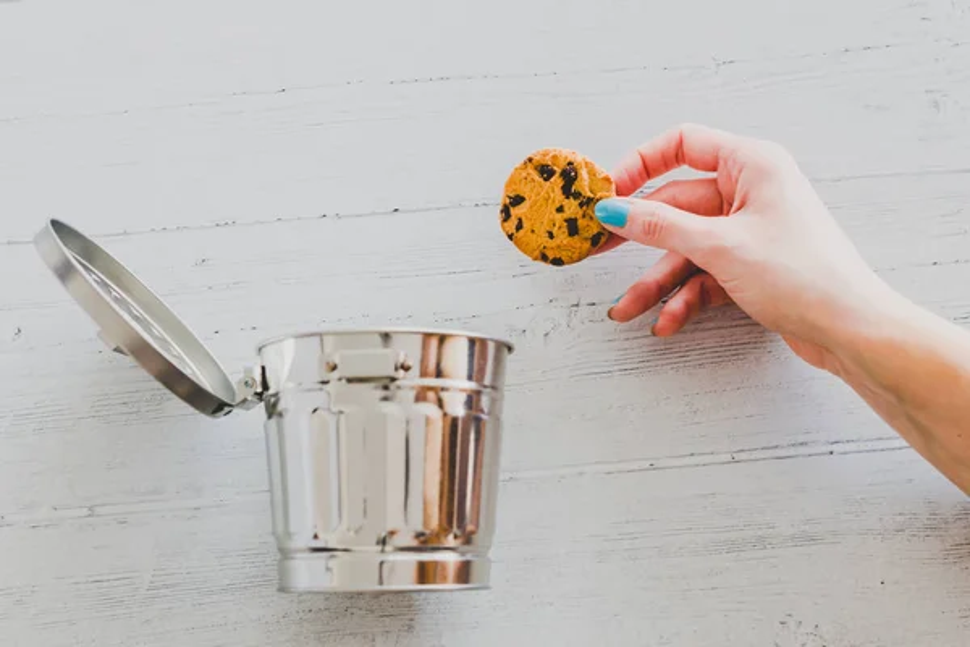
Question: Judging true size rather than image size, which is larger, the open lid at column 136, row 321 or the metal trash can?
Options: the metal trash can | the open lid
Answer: the metal trash can

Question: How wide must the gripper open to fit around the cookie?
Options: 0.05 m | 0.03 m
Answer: 0.05 m

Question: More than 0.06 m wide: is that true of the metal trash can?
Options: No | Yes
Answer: Yes

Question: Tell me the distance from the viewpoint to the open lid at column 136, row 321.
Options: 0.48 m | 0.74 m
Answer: 0.74 m

